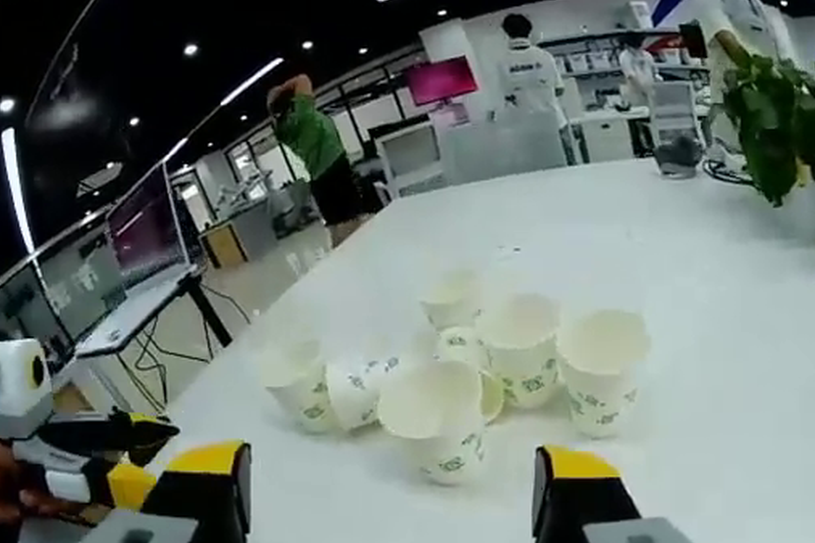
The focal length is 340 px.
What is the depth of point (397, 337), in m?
0.44
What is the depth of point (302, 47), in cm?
329.9
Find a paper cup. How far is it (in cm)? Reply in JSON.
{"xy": [450, 298], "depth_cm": 32.4}
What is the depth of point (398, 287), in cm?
57.3
